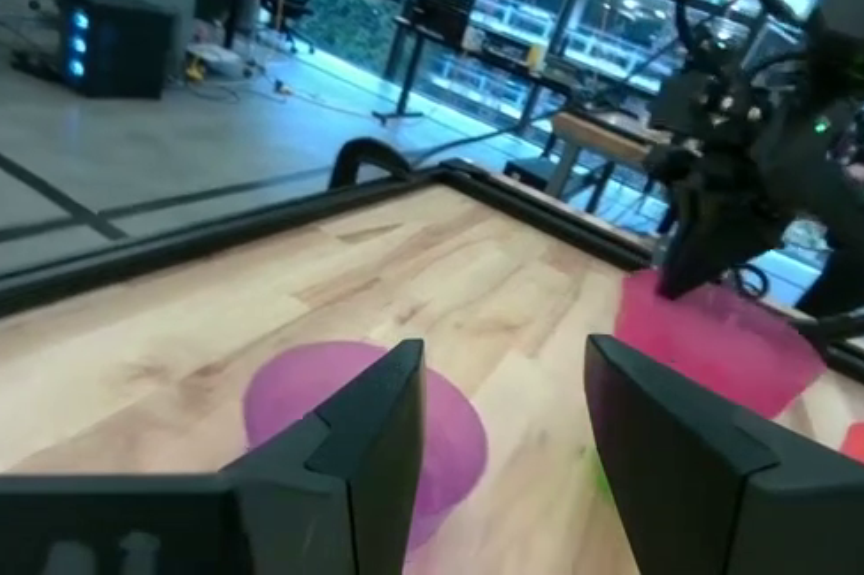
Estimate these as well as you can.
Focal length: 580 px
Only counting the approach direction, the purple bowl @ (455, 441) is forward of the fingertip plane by 0.16 m.
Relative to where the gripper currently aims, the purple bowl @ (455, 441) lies 0.01 m left and 0.14 m down.
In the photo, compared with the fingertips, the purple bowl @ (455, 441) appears lower.
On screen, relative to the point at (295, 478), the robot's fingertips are higher.
